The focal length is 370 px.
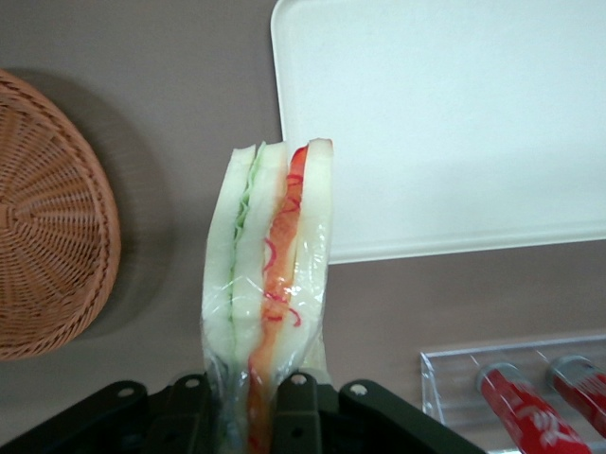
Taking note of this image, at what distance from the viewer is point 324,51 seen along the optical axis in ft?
1.149

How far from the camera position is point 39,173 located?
36.7 cm

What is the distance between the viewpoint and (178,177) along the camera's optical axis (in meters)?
0.384

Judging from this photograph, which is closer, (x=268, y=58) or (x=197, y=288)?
(x=268, y=58)

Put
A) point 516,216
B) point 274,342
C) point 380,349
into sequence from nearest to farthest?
point 274,342 → point 516,216 → point 380,349

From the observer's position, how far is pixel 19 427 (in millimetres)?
465

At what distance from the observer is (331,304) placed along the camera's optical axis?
1.369 feet

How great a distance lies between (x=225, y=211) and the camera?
5.88 inches

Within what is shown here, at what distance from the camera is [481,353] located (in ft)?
1.409

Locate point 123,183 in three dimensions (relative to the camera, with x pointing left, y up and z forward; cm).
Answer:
(19.2, 5.1, 38.6)

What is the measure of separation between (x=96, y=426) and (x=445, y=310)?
1.278ft

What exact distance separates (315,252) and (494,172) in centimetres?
31.2

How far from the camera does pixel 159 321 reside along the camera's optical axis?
425 millimetres

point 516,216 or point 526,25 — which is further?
point 516,216

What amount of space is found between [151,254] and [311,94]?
0.799 ft

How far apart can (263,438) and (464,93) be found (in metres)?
0.357

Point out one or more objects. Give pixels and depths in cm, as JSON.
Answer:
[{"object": "reddish-brown wicker basket", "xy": [47, 218], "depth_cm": 38.1}, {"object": "cream tray", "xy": [445, 124], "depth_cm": 36.5}, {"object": "wedge", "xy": [270, 285], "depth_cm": 13.1}]

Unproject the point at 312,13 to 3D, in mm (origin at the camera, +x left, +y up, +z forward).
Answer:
(-7, 205, 342)
